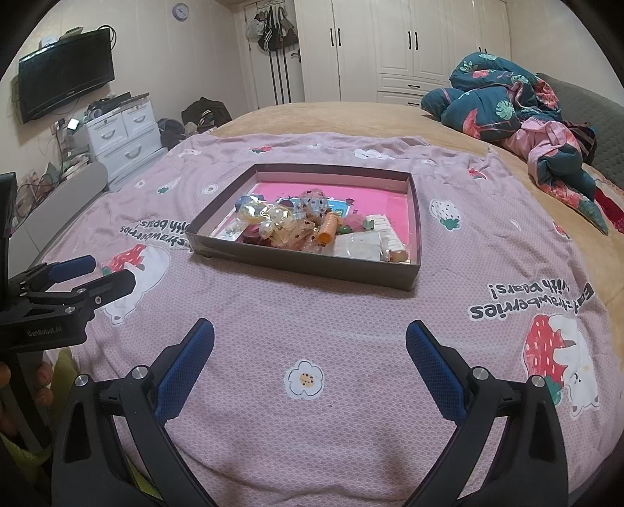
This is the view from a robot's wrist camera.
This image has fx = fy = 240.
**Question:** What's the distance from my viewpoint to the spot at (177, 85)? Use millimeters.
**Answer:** 1626

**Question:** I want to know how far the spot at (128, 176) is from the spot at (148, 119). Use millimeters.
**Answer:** 433

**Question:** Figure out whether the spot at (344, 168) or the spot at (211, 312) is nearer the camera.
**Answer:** spot at (211, 312)

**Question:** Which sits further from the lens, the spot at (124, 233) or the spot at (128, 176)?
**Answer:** spot at (128, 176)

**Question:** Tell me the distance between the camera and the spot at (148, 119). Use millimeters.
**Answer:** 1156

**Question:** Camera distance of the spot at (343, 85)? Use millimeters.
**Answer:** 2060

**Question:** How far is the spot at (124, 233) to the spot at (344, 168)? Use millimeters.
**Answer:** 453

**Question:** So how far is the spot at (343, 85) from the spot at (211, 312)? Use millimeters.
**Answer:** 2652

